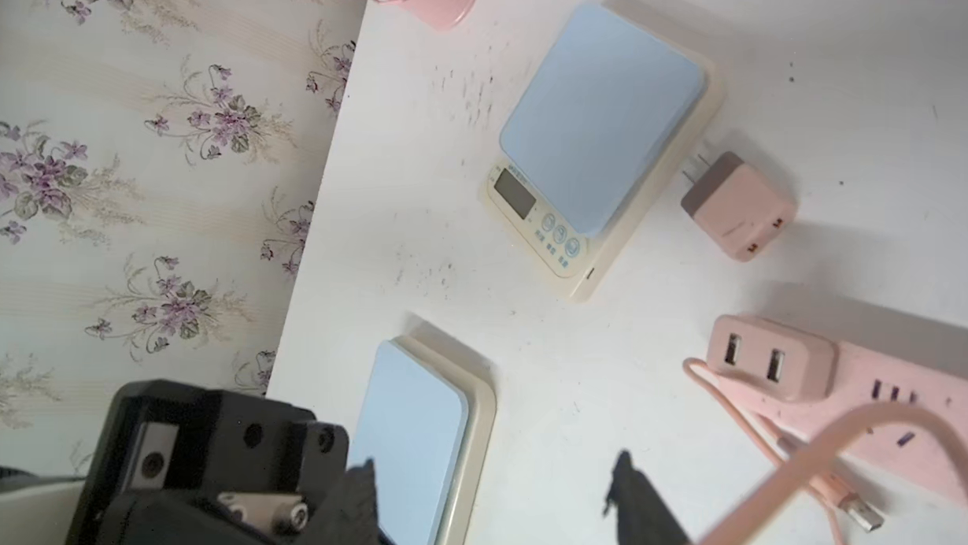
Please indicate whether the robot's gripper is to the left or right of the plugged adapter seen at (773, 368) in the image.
left
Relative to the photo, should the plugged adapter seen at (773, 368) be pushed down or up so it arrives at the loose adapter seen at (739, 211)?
up
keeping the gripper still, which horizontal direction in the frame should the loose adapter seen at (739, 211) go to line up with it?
left
